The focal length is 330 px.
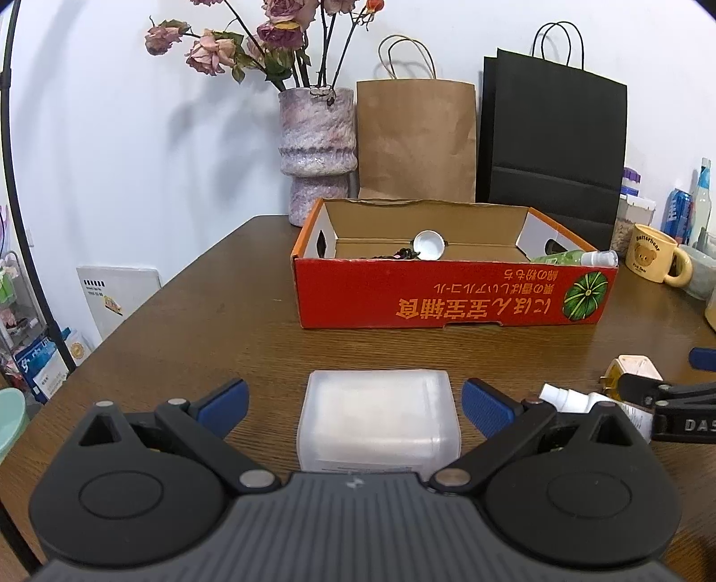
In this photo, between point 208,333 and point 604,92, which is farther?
point 604,92

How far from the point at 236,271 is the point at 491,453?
0.405 metres

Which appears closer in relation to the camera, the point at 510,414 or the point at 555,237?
the point at 510,414

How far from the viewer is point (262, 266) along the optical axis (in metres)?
0.434

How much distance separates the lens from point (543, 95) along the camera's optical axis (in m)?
0.394

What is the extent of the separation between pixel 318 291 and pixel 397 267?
0.069 meters

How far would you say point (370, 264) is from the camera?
267 mm

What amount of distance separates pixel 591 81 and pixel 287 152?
53.2cm

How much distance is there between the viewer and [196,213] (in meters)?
0.707

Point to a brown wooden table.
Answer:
[233, 313]

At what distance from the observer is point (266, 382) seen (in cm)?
24.6

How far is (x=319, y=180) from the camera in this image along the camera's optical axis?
0.522m

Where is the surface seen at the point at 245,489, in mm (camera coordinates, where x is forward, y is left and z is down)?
(55, 22, 37)

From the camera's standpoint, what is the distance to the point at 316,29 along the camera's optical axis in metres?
0.476

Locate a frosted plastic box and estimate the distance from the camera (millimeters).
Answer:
(378, 418), 163 millimeters

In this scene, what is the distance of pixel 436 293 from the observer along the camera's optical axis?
0.283 metres

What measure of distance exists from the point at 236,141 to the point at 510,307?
612mm

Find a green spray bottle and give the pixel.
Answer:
(571, 258)

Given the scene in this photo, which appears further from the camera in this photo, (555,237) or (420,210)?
(420,210)

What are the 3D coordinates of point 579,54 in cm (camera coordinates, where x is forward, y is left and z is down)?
(40.7, -43.7, -47.8)
